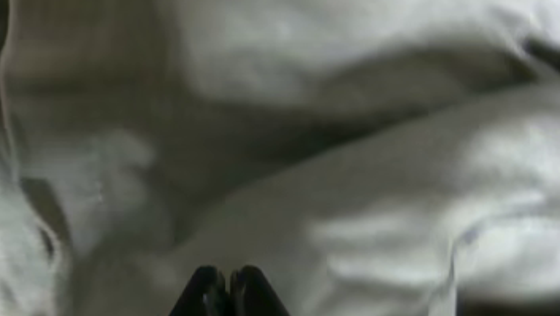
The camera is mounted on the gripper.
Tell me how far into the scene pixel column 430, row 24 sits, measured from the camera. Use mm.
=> 138 mm.
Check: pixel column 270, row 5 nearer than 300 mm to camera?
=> Yes.
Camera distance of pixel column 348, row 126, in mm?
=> 138 mm.
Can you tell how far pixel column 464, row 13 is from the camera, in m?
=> 0.142 m.
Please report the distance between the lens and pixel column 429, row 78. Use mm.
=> 143 mm.
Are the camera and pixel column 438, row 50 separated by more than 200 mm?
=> No.
